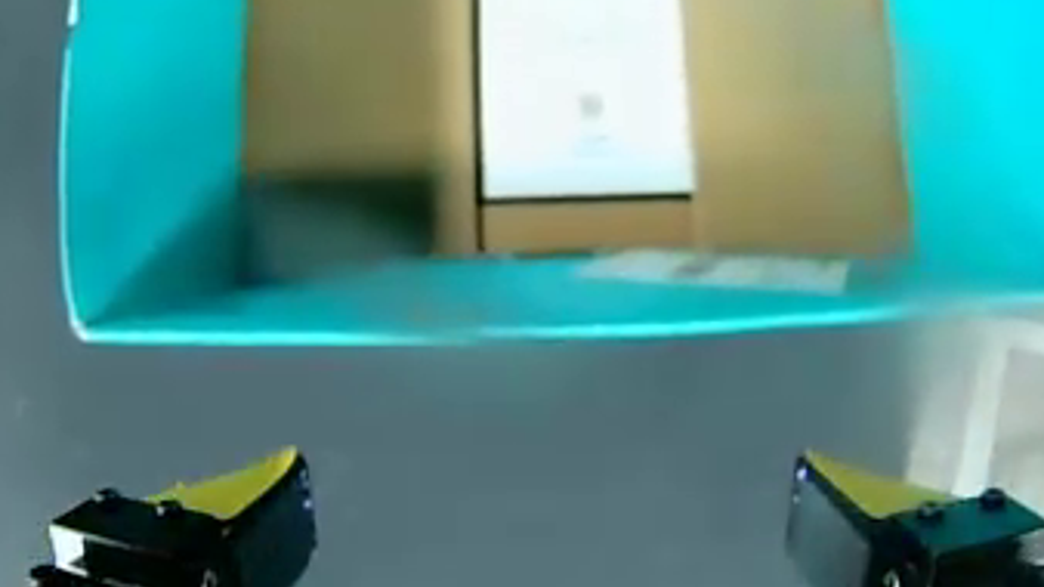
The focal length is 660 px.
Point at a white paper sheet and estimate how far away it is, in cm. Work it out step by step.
Location: (582, 54)
Edges: (480, 58), (684, 54)
Span in pixels = √((684 - 480)² + (58 - 54)²) = 204 px
Actual span ≈ 11.2 cm
Distance = focal length · actual span / span in pixels = 660 · 11.2 / 204 = 36.2 cm
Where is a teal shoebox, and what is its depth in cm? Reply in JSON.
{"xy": [159, 60], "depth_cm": 25.2}
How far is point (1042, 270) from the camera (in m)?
0.234
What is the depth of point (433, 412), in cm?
34.9
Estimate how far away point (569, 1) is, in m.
0.346
